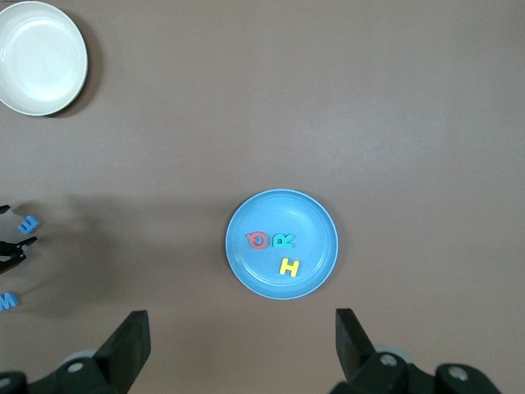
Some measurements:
Estimate how far the cream plate seen at <43, 47> lies from the blue plate seen at <281, 234> in the physical scene. I need it in m. Return JSON. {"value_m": 0.560}
For my lab report, what is the width of the blue plate seen at <281, 234>, in m? Return JSON. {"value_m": 0.197}
What distance is the blue plate seen at <281, 234> from the camera at, in m? Return JSON. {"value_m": 0.570}
How far from the camera would you say the cream plate seen at <43, 47> is, in m? Return JSON. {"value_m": 0.582}
